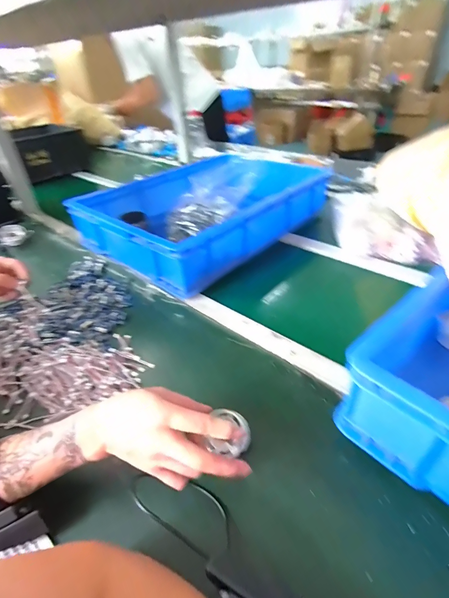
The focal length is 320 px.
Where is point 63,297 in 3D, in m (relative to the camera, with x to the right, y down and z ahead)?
(-0.343, -0.004, 0.684)

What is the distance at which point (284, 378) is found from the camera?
0.483 meters

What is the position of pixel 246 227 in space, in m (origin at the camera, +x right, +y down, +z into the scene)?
(0.048, -0.157, 0.703)

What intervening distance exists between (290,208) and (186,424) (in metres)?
0.644

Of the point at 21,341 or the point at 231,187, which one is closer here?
the point at 21,341

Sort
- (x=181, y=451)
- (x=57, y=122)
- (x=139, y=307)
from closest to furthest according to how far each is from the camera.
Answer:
(x=181, y=451)
(x=139, y=307)
(x=57, y=122)

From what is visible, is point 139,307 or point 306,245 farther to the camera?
point 306,245

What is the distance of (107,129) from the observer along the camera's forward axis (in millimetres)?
1991

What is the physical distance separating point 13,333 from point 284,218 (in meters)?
0.643

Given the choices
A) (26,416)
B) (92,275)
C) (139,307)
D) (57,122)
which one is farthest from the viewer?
(57,122)

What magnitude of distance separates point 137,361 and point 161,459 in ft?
0.774

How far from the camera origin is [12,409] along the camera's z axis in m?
0.485

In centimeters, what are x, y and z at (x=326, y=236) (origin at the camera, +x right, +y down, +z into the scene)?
(31.5, -19.3, 98.5)

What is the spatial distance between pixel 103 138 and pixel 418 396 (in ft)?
7.355

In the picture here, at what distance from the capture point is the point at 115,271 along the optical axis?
75.4 centimetres

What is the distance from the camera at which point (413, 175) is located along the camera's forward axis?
73.7cm

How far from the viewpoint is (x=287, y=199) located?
79.7 cm

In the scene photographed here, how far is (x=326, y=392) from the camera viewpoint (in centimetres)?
45.7

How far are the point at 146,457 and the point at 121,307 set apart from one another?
38.2 cm

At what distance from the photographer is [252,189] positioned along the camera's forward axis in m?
0.924

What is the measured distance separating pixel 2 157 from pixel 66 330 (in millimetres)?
818

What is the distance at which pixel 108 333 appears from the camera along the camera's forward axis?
0.592 m

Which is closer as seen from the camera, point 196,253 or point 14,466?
point 14,466
